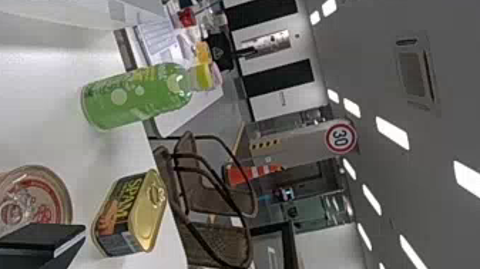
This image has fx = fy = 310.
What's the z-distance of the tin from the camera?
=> Around 32.6 cm
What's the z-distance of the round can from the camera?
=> Around 23.6 cm
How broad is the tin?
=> Around 7.1 cm
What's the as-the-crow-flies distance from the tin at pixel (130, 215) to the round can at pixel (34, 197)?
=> Around 11.0 cm
